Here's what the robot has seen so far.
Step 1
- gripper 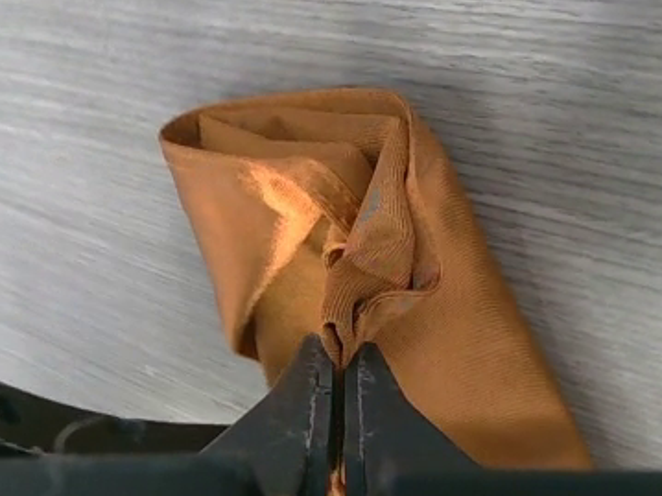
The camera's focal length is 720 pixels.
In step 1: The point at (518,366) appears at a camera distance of 181 millimeters.
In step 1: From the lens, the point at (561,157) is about 167 millimeters away.
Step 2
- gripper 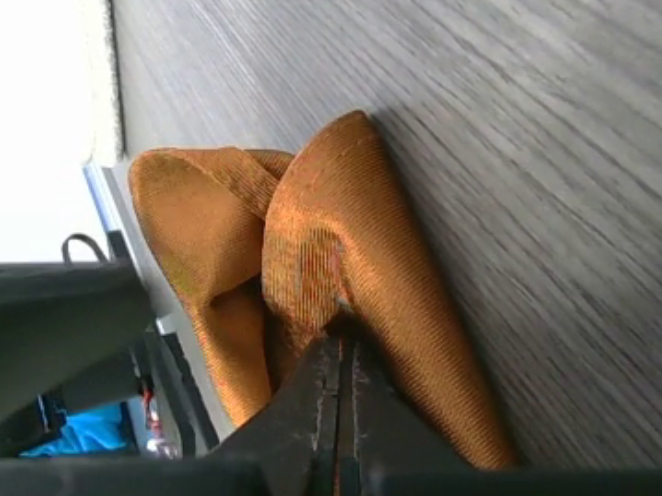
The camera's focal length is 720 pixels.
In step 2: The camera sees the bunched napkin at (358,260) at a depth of 119 millimeters.
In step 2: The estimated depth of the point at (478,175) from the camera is 108 millimeters.
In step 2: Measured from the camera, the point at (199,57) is 238 millimeters away.
